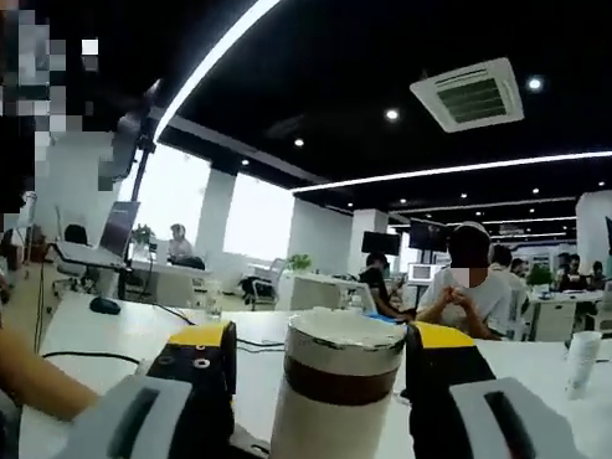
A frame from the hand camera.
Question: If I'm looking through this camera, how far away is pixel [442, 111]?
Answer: 7.1 feet

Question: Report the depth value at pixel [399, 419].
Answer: 1.1 feet

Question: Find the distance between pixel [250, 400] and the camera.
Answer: 1.2 feet

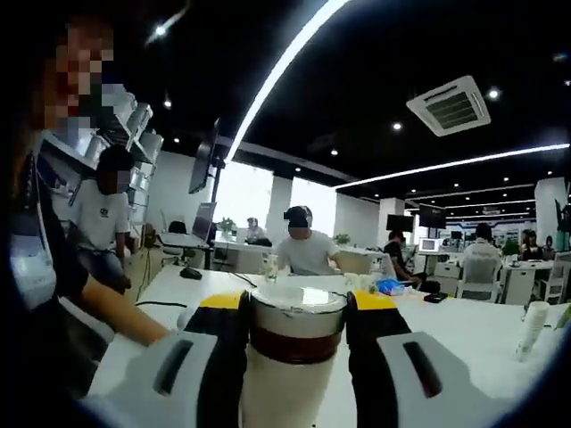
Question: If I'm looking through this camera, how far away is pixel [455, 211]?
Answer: 15.2 feet

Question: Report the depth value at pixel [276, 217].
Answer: 16.0 feet

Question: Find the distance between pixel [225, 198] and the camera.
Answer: 14.4 feet

